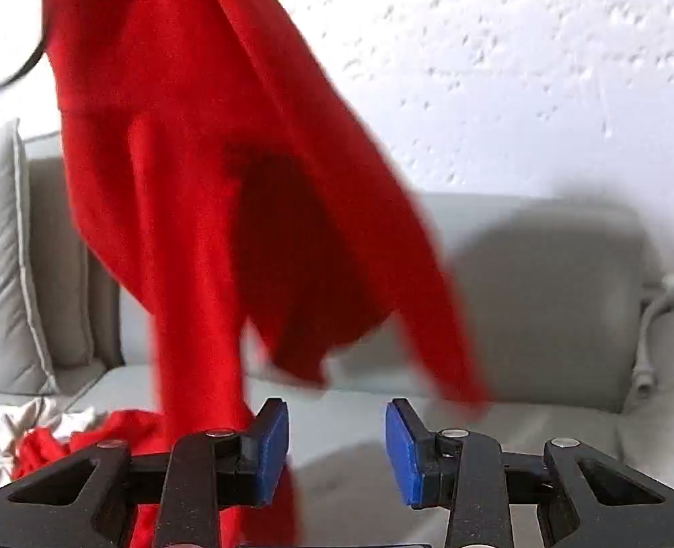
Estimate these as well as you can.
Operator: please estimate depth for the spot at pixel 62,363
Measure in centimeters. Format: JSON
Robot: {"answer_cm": 79.9}
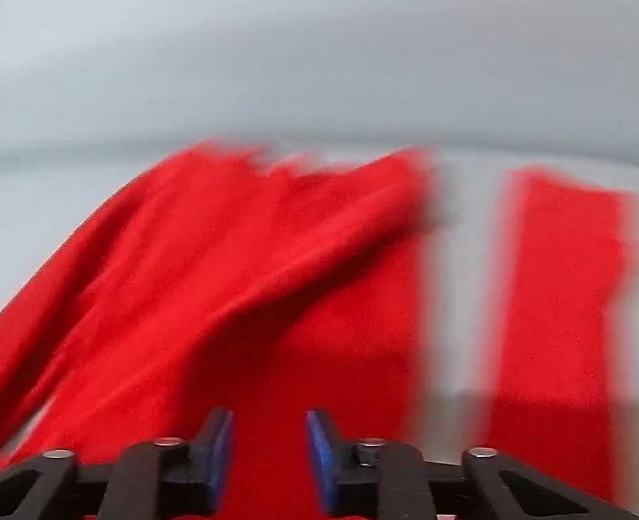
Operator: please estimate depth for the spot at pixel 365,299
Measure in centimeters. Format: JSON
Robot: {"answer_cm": 28.4}
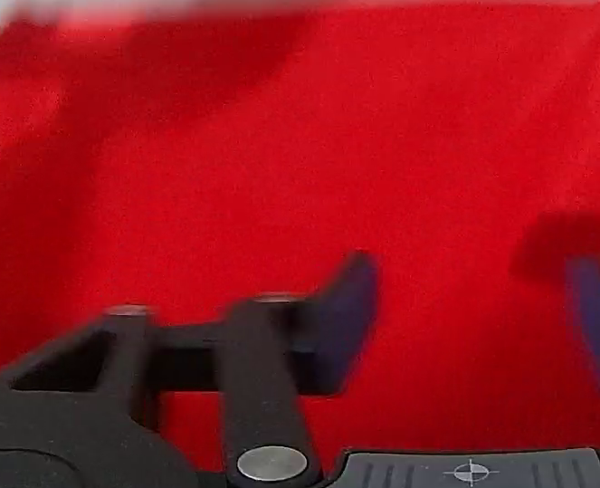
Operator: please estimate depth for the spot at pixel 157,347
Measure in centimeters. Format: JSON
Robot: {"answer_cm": 9.7}
